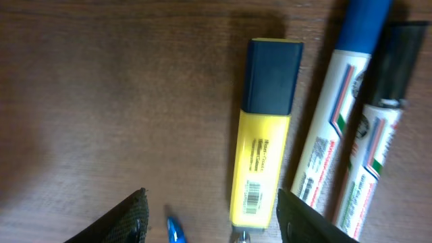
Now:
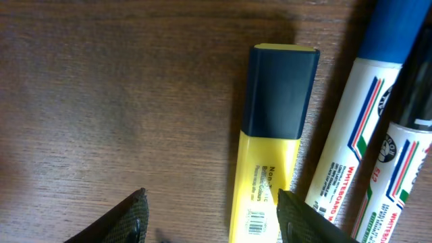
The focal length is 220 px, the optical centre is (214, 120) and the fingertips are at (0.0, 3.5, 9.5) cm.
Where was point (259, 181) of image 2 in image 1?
[256, 153]
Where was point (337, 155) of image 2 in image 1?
[321, 130]
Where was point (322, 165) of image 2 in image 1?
[309, 140]
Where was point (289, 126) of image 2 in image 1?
[280, 105]
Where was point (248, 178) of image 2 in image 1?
[246, 150]
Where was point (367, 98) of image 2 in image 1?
[343, 82]
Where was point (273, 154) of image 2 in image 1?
[267, 129]
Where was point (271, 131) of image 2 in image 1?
[266, 109]
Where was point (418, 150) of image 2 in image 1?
[387, 126]
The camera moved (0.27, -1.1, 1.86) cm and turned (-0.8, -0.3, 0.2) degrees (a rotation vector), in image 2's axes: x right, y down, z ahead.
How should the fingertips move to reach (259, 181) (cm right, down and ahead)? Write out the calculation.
In image 1: (256, 153)
Lens distortion: small
Without the rotation = (256, 153) rotated by (0.8, 0.3, -0.2) degrees = (257, 150)
Disparity in y = 150 − 181 = -31 px
Pixels from centre = 150 − 120 = 30 px
Depth = (focal length × move down − pixels from centre × move ahead) / disparity = (220 × (-1.1) − 30 × 1.86) / (-31) = (-242 − 55.8) / (-31) = -297.8 / (-31) = 9.6 cm
Right of the camera = (x − centre x) × depth / focal length = (259 − 214) × 9.6 / 220 = 2.0 cm
Down from the camera = (y − centre y) × depth / focal length = (181 − 120) × 9.6 / 220 = 2.7 cm
From the fingertips = (right, down, depth) − fingertips = (2.0, 2.7, 9.6) − (0.0, 3.5, 9.5) = (2.0, -0.8, 0.1) cm
Is that point where the fingertips would close? maybe
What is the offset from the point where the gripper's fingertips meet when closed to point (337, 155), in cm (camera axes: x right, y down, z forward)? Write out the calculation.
In image 1: (321, 130)
Lens distortion: small
Without the rotation = (321, 130) rotated by (0.8, 0.3, -0.2) degrees = (322, 127)
Disparity in y = 127 − 155 = -28 px
Pixels from centre = 127 − 120 = 7 px
Depth = (focal length × move down − pixels from centre × move ahead) / disparity = (220 × (-1.1) − 7 × 1.86) / (-28) = (-242 − 13.02) / (-28) = -255.02 / (-28) = 9.1 cm
Right of the camera = (x − centre x) × depth / focal length = (337 − 214) × 9.1 / 220 = 5.1 cm
Down from the camera = (y − centre y) × depth / focal length = (155 − 120) × 9.1 / 220 = 1.4 cm
From the fingertips = (right, down, depth) − fingertips = (5.1, 1.4, 9.1) − (0.0, 3.5, 9.5) = (5.1, -2.1, -0.4) cm
Is that point where the fingertips would close? no
